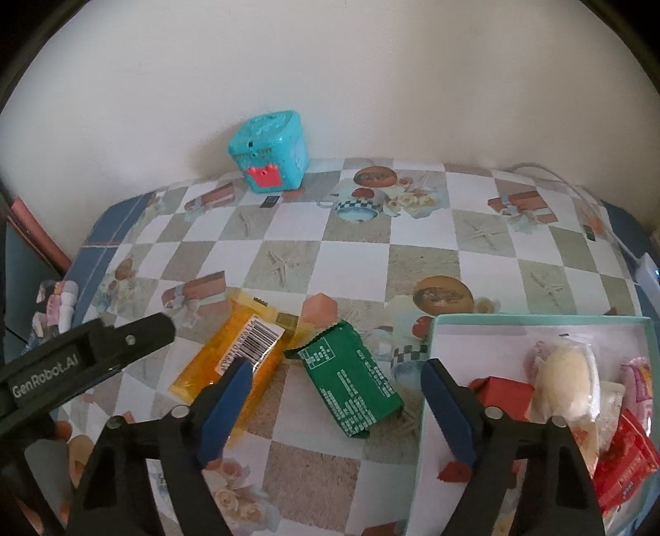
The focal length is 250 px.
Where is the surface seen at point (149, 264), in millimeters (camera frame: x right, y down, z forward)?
(-259, -37, 284)

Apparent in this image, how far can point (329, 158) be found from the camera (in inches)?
12.75

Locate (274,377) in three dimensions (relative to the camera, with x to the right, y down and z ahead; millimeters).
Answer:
(-47, 68, 185)

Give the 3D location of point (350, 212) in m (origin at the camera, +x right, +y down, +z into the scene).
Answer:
(0.017, -0.083, 0.263)

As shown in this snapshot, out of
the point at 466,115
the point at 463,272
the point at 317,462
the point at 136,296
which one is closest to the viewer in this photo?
the point at 317,462

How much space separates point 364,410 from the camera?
0.141 metres

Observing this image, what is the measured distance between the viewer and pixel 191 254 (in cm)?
27.5

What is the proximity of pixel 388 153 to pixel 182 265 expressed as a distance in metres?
0.301

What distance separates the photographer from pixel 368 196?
0.275 m

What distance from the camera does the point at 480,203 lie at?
0.244 m

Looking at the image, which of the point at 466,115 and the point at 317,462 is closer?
the point at 317,462

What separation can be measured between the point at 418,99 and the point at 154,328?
1.107 feet

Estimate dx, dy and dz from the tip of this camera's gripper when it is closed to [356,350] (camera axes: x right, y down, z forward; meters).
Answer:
(0.013, 0.002, 0.033)

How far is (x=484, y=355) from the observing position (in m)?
0.163

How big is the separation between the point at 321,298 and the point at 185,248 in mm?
203

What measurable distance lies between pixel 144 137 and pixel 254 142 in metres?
0.293

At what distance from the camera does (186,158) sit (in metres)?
0.343

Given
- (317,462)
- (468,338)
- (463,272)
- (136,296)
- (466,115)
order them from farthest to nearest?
(136,296) > (466,115) > (463,272) > (468,338) > (317,462)

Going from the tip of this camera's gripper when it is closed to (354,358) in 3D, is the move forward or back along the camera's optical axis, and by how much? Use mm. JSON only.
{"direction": "forward", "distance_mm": 31}

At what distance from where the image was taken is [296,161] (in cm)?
27.6

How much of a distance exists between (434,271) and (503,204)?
0.464 ft

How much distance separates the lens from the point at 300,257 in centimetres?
24.2

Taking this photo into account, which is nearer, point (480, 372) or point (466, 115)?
point (480, 372)

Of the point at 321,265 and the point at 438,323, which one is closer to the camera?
the point at 438,323

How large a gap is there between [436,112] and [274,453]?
0.386 meters

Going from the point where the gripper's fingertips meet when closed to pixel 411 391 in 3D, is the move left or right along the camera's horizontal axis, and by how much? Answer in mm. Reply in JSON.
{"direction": "right", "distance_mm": 54}

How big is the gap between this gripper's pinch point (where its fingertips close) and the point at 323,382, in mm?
34
